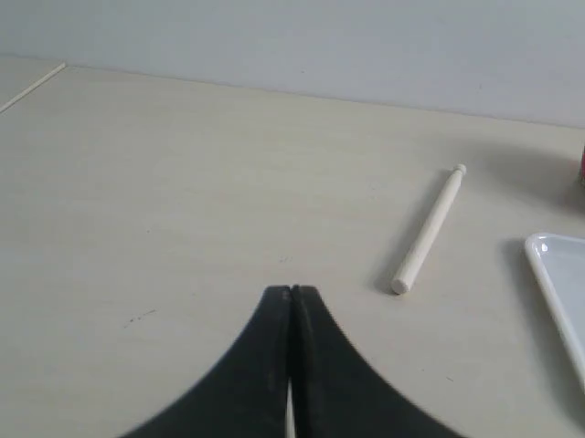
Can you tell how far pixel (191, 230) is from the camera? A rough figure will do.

40 cm

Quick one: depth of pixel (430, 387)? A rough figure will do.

30 cm

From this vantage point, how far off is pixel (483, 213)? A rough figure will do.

46 cm

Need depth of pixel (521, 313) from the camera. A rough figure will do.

36 cm

